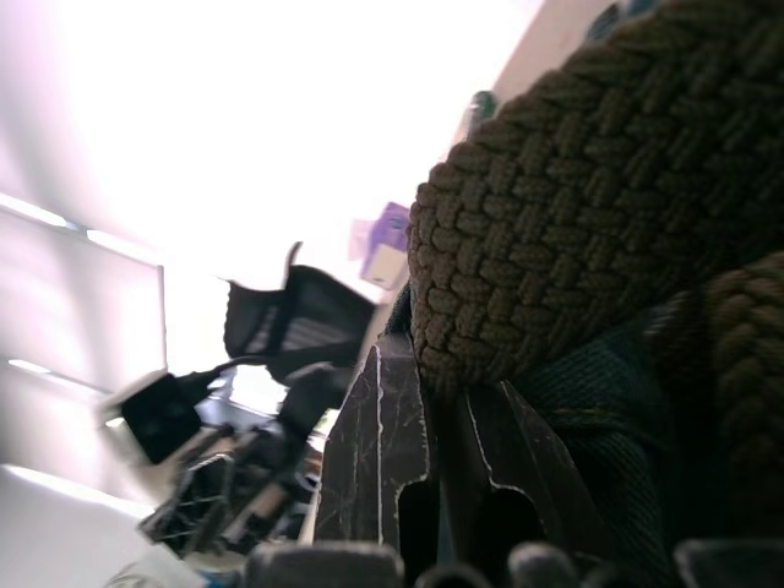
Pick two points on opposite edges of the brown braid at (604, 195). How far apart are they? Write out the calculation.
Real size ≈ 3.4 cm
Edge pixels: (546, 76), (657, 302)
Size in the image = sqrt((657 - 546)^2 + (302 - 76)^2) = 252 px
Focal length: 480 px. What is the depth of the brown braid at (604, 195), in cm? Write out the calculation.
Distance from the camera = focal length * real size / size in the image = 480 * 3.4 / 252 = 6.5 cm
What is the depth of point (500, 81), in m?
0.654
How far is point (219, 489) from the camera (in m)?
0.241
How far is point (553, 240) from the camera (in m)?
0.065
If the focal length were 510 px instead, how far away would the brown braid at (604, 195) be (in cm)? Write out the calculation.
Distance from the camera = focal length * real size / size in the image = 510 * 3.4 / 252 = 6.9 cm
